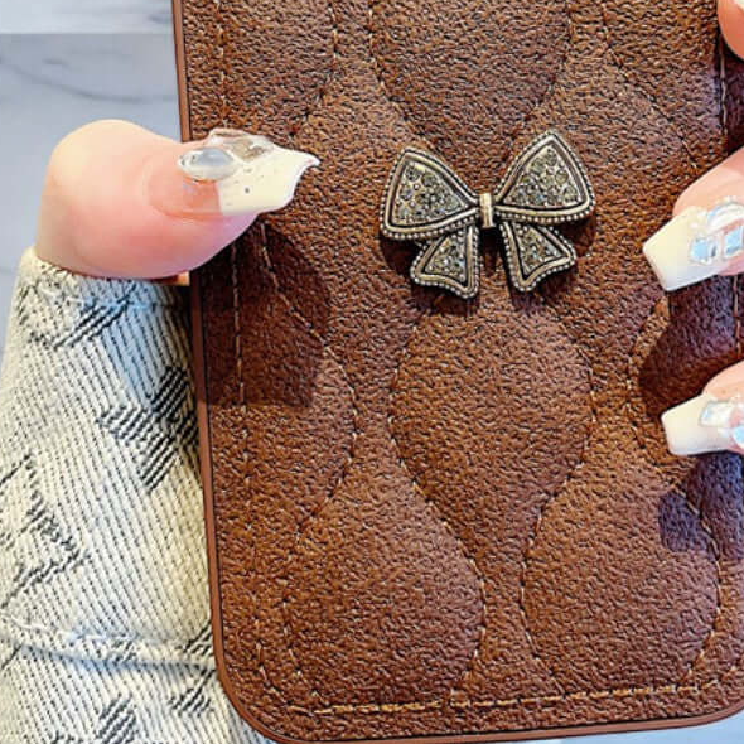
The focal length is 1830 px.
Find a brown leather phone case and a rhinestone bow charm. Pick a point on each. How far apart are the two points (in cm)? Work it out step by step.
Brown leather phone case: at (463, 49), depth: about 23.9 cm
Rhinestone bow charm: at (501, 208), depth: about 23.7 cm
Offset across the image: about 2.1 cm
Depth offset = 23.9 - 23.7 = 0.2 cm
Total distance = sqrt(offset across the image^2 + depth offset^2) = sqrt(2.1^2 + 0.2^2) = 2.1 cm
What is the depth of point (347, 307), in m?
0.241
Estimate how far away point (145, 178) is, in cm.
23.6
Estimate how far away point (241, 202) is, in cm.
22.8
